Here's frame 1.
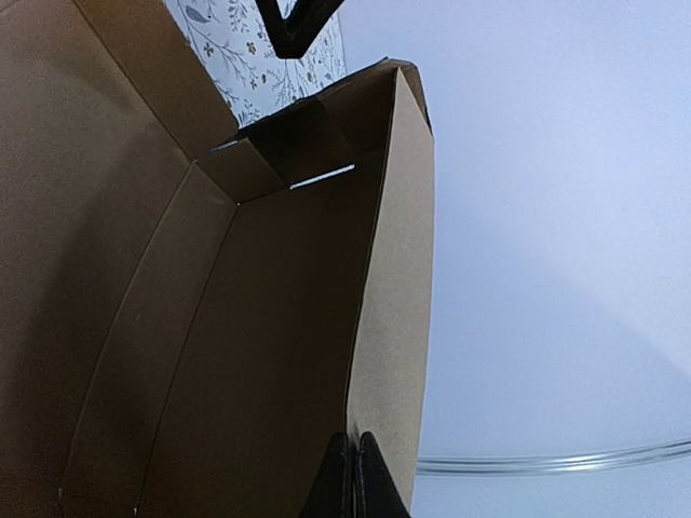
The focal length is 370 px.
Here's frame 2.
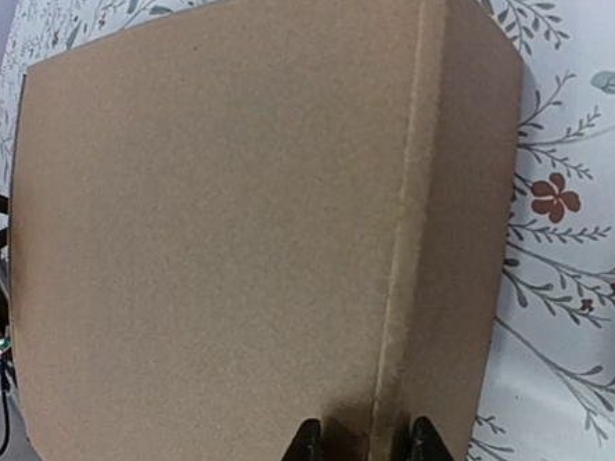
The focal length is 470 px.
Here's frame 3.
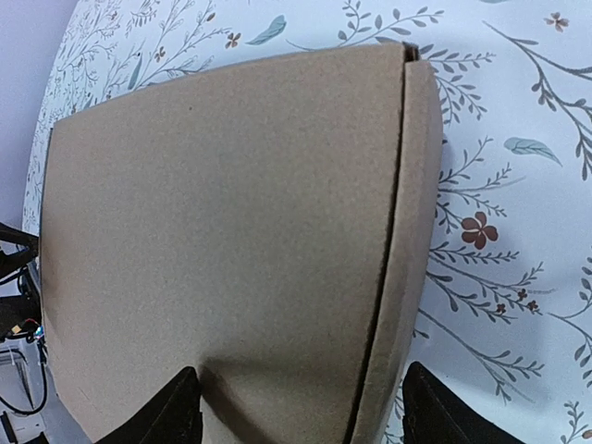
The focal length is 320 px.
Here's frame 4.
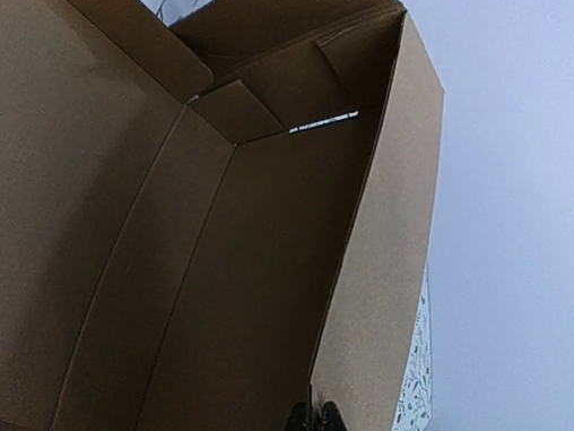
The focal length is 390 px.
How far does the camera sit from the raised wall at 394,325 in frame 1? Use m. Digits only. 0.126
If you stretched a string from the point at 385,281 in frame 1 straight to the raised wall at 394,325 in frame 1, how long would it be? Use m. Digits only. 0.016
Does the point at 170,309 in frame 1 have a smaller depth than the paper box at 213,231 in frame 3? No
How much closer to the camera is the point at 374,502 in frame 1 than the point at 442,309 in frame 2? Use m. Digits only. 0.035
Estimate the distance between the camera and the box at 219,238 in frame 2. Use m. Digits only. 0.116
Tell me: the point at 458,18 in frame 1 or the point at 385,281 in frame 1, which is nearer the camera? point at 385,281 in frame 1
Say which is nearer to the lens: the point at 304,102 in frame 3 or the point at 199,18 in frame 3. point at 304,102 in frame 3
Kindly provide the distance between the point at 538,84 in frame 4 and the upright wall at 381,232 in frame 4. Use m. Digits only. 0.589
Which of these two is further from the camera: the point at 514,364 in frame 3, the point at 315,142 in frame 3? point at 514,364 in frame 3
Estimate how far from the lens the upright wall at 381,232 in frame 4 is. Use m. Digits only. 0.135
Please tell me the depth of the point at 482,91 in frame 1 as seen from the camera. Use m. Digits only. 0.576
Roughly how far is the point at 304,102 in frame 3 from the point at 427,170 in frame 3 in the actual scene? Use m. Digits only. 0.034
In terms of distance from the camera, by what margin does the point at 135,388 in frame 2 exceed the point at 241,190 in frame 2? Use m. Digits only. 0.038
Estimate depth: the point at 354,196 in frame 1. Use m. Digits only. 0.225
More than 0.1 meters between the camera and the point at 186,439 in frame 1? Yes
